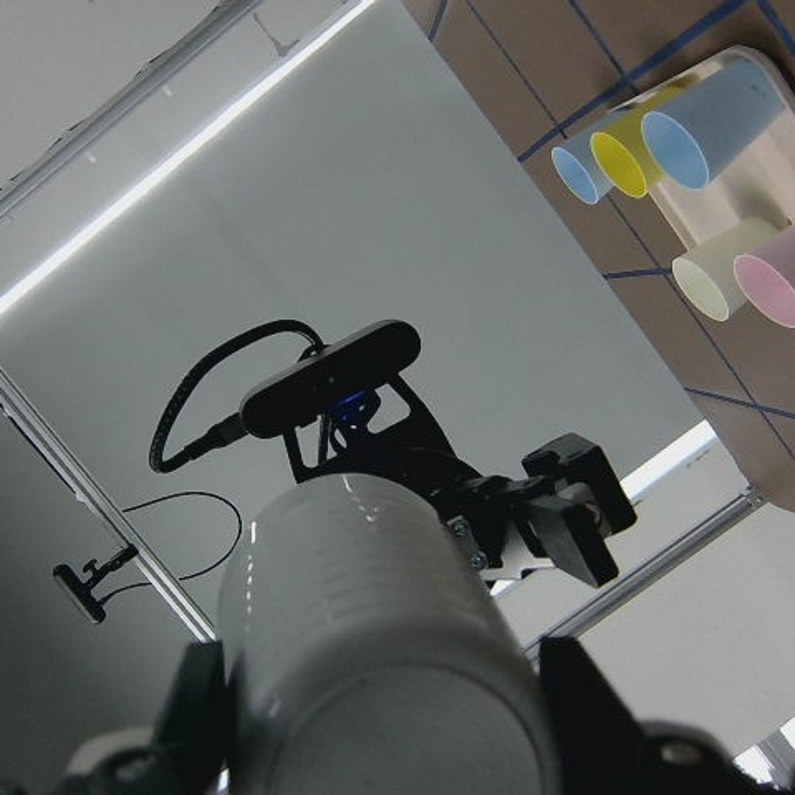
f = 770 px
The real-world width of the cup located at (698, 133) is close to 0.06 meters.
